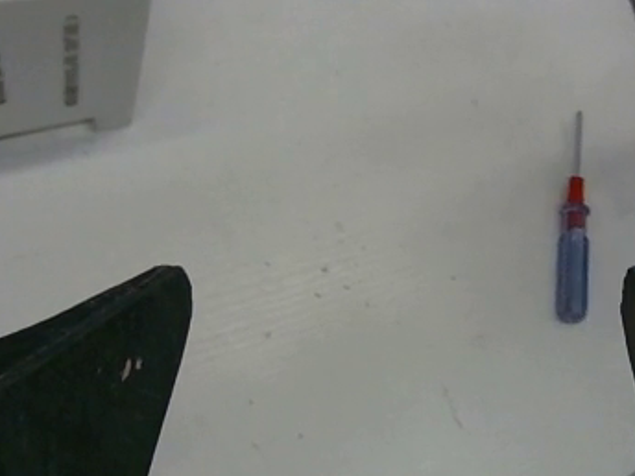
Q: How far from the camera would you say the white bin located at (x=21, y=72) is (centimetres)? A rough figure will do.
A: 32 centimetres
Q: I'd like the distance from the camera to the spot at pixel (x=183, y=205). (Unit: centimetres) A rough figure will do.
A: 40 centimetres
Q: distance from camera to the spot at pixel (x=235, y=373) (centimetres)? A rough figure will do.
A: 38 centimetres
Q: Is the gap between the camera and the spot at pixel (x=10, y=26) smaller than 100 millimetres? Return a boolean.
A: False
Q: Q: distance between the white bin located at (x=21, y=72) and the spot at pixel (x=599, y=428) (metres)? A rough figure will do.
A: 0.37 metres
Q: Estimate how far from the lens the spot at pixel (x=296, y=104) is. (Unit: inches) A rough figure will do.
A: 17 inches
